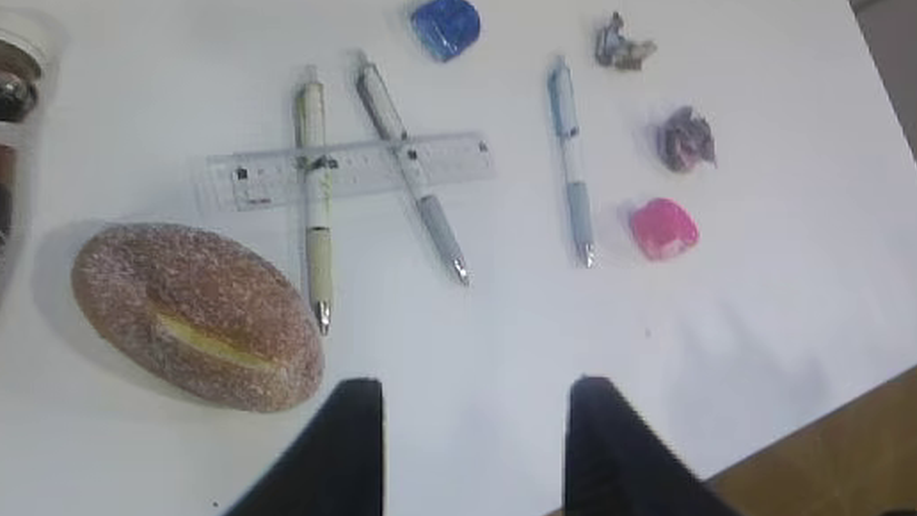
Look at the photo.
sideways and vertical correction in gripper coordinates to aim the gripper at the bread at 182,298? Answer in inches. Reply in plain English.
The in-plane displacement from the gripper axis to the bread at 182,298 amounts to 5 inches left and 3 inches down.
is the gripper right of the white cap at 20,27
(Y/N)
Y
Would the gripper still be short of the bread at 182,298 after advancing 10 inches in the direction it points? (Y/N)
N
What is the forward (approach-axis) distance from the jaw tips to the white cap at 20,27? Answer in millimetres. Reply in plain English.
Projected onto the approach axis, the distance from the fingertips to the white cap at 20,27 comes to 269 millimetres.
